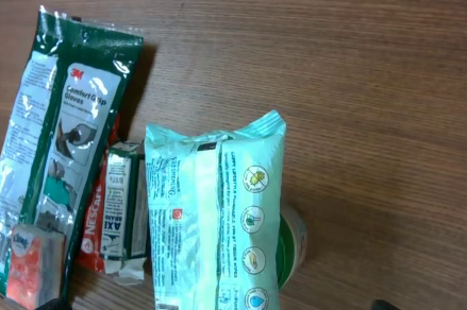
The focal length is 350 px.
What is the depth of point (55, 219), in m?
0.337
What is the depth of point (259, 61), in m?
0.274
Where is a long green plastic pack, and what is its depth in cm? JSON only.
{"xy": [84, 53], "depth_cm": 32.3}
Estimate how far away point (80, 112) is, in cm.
31.6
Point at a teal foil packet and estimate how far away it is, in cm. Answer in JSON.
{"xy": [214, 170], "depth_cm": 16.9}
